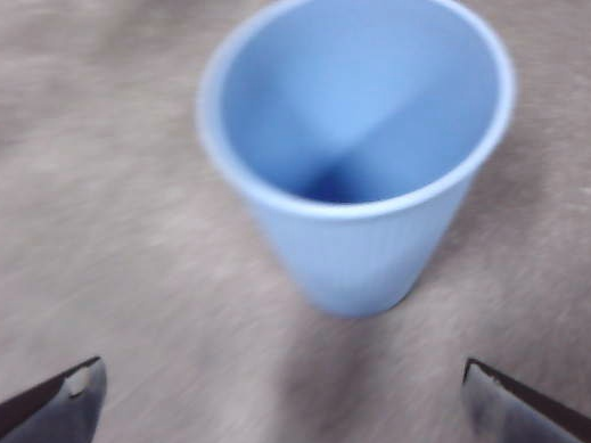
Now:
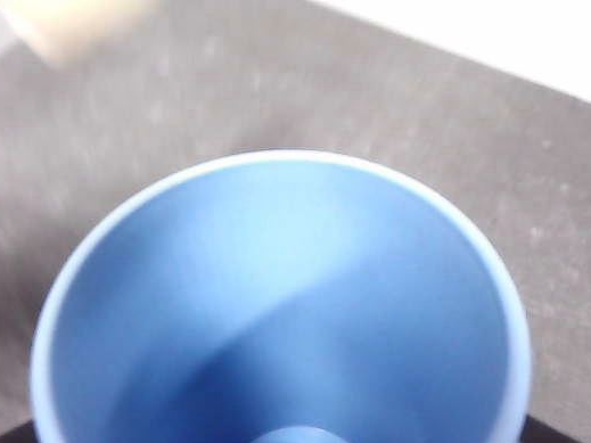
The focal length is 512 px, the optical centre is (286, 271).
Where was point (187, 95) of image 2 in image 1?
out of view
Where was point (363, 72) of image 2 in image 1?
out of view
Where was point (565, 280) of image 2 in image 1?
out of view
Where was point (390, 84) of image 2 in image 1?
out of view
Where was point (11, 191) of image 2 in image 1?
out of view
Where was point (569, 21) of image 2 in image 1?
out of view
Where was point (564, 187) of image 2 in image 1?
out of view
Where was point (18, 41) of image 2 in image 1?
out of view
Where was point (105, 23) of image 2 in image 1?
out of view
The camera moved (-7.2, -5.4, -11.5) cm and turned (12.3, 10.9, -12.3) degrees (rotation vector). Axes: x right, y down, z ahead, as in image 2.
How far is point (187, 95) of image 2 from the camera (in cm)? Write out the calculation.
Match in image 1: out of view, so can't triangulate
Depth: about 54.0 cm
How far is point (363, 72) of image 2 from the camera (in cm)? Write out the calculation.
Match in image 1: out of view, so can't triangulate
Depth: about 61.3 cm
